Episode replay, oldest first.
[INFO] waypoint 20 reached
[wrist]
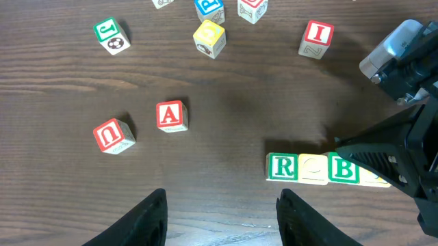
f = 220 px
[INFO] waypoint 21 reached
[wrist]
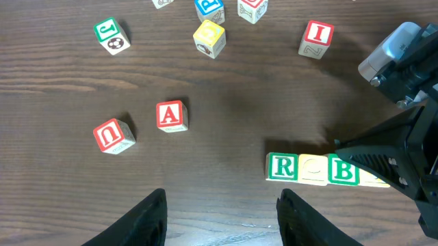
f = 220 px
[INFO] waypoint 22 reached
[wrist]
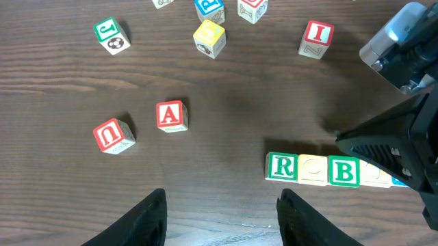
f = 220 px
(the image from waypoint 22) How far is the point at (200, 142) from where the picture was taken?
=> 0.276m.
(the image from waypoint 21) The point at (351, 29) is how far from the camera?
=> 0.294m.
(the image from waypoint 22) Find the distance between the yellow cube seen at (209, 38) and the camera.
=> 0.273m.
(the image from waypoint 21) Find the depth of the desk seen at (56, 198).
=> 0.274m.
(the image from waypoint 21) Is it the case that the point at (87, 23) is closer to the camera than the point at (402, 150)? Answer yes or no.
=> No.
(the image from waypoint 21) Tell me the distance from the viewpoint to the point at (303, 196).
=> 0.252m.
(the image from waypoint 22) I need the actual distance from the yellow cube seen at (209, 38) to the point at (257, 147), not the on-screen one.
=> 0.146m.
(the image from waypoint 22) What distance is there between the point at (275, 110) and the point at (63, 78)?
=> 0.298m.
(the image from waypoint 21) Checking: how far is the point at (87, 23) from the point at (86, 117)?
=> 0.148m.
